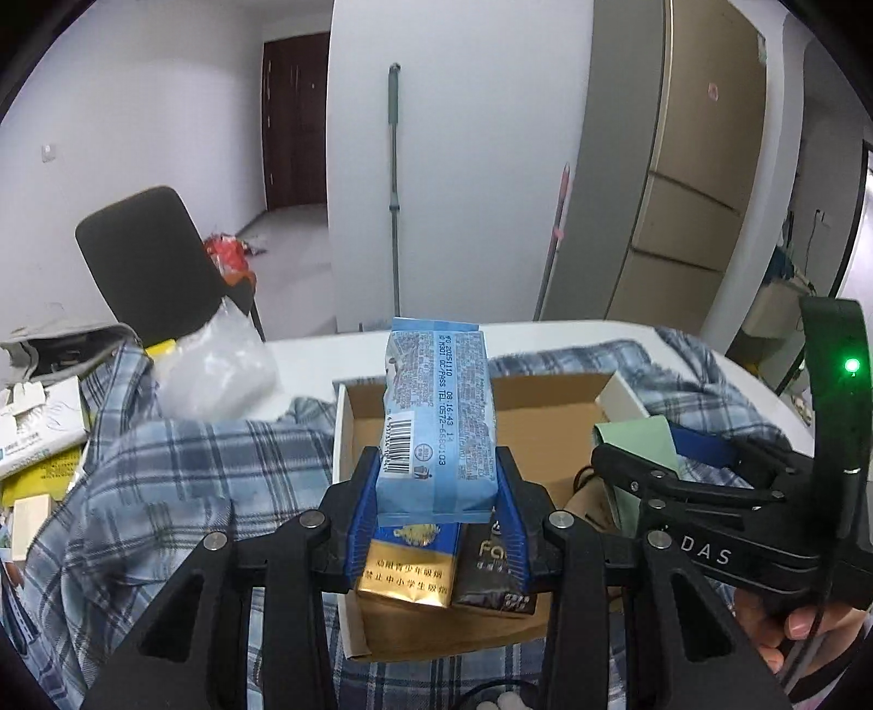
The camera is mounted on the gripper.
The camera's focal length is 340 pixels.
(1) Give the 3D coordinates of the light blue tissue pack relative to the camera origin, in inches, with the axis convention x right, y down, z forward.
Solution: (0.0, 1.3, 4.2)
